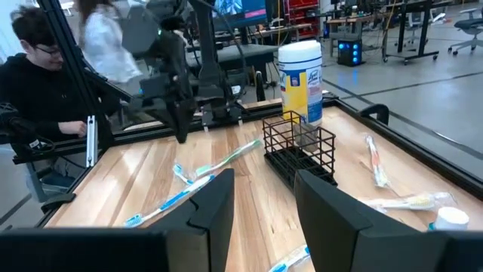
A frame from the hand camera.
<question>With focus locked on the toothbrush at (136, 220), does the white cap at (453, 218) sit in front of the focus or behind the focus?</question>
<answer>In front of the focus</answer>
<question>If I nudge the toothbrush at (136, 220) away from the white cap at (453, 218), which way does it travel in the photo, right or left?</question>
<answer>Left</answer>
<question>Which way should the gripper drift, right or left, to steer clear of the toothbrush at (136, 220)?</question>
<answer>Right</answer>
<question>If the camera may only move in a straight line, which of the white cap at (453, 218) or the toothbrush at (136, 220) is the longer trip to bump?</question>
<answer>The toothbrush</answer>
